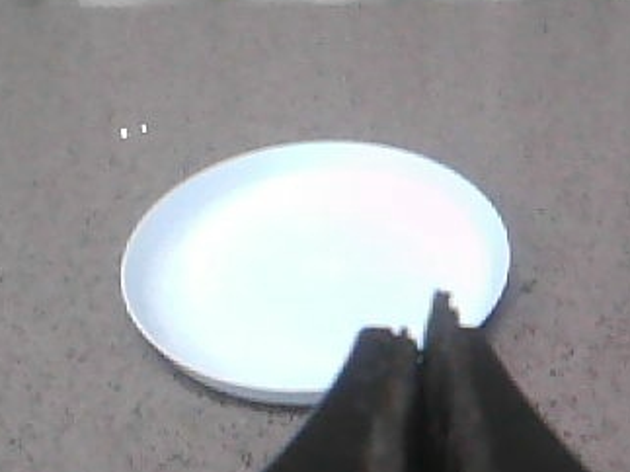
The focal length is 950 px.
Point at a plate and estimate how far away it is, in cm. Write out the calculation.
Location: (281, 250)
Edge pixels: (147, 339), (471, 184)
Size in pixels = sqrt((471 - 147)**2 + (339 - 184)**2) = 359 px
Real size ~ 18.1 cm
Distance from the camera = focal length * real size / size in pixels = 950 * 18.1 / 359 = 47.9 cm
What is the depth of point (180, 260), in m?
0.481
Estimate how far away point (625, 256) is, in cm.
48.8
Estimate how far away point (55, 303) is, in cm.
46.3
